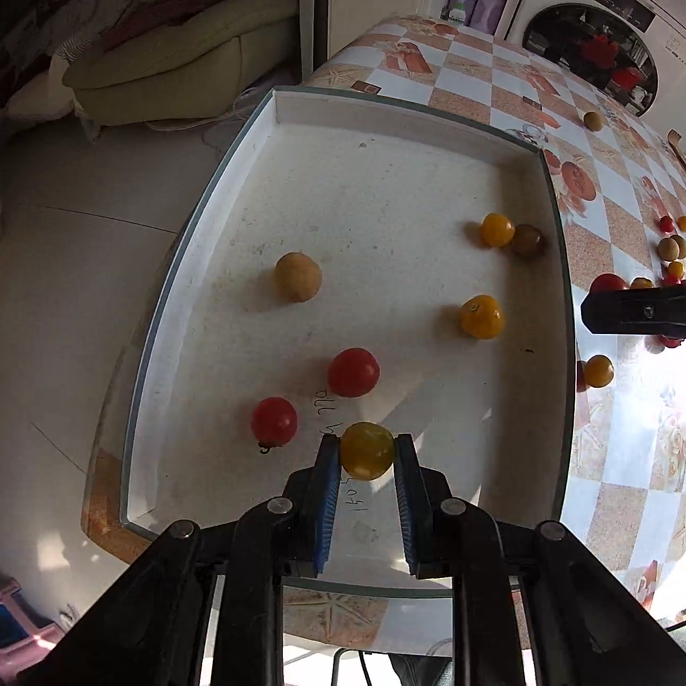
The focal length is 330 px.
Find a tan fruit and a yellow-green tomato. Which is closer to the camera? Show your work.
Tan fruit: pixel (297, 276), depth ≈ 14.9 cm
Yellow-green tomato: pixel (368, 450), depth ≈ 11.0 cm
Compare the depths: 11.0 < 14.9
Closer: yellow-green tomato
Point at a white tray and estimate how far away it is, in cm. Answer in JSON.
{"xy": [280, 114], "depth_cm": 19.2}
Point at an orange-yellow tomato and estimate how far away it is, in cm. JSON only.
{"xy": [481, 317], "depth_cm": 15.8}
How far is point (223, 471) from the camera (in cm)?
14.7
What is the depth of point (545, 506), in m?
0.139
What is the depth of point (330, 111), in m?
0.190
